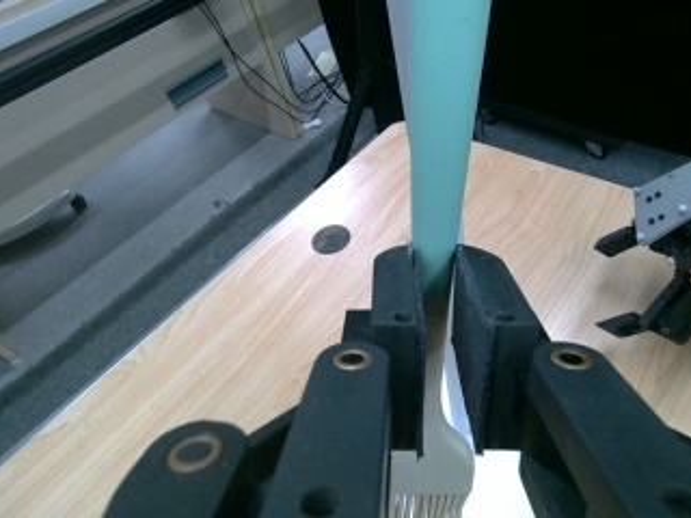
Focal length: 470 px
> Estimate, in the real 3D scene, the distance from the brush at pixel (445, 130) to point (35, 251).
Roughly 1.91 meters.
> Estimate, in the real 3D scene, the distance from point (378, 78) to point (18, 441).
Roughly 1.38 meters.
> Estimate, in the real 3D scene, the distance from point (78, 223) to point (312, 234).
Roughly 1.44 meters.
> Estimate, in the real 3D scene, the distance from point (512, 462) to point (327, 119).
Roughly 1.63 meters.
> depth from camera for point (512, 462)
Roughly 0.36 meters.
